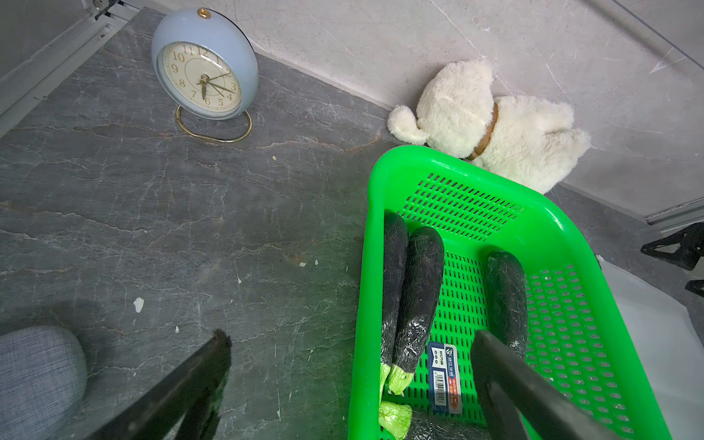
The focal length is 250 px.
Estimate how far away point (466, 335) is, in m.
0.272
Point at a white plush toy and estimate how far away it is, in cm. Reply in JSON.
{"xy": [514, 135], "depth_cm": 34.8}
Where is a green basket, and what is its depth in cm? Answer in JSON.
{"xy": [485, 213], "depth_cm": 29.1}
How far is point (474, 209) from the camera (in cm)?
28.8
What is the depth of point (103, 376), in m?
0.166
